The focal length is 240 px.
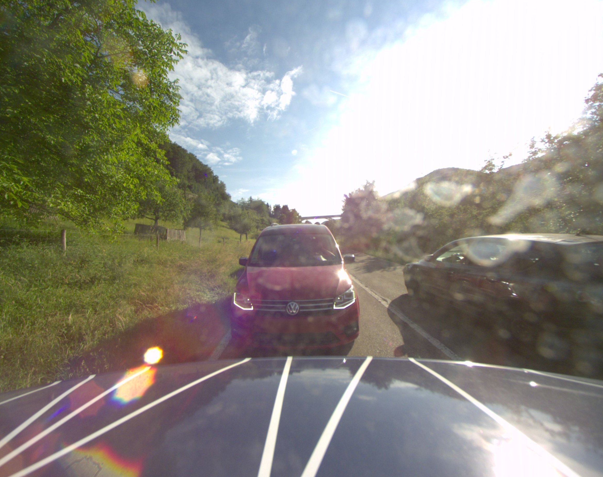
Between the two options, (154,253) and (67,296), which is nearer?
(67,296)

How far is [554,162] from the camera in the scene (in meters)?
8.31

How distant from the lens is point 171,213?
16.6 m

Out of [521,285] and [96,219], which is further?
[96,219]

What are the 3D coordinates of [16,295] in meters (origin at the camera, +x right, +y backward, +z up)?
(-4.82, -3.75, -0.96)

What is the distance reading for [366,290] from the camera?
7064 mm

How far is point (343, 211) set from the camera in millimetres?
33236

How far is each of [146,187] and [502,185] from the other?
21041 mm

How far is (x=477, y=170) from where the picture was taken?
1979 centimetres

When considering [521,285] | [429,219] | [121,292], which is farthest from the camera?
[429,219]

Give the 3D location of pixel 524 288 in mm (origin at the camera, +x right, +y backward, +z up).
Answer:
(2782, -3110, -624)

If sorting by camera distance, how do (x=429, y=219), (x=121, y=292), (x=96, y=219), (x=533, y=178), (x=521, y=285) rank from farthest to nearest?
(x=429, y=219), (x=533, y=178), (x=96, y=219), (x=121, y=292), (x=521, y=285)

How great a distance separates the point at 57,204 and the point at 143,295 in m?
4.17

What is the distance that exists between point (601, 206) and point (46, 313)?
11014 millimetres

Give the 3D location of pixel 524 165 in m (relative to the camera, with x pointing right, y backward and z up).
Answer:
(7.27, -8.11, 2.38)

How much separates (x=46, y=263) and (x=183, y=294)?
9.60ft

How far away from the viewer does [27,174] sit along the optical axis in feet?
18.9

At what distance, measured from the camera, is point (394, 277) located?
895cm

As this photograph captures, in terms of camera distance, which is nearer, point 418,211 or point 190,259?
point 190,259

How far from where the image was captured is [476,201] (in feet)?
58.7

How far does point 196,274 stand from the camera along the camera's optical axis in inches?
333

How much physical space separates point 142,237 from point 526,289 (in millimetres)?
16654

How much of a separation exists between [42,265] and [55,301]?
161 cm
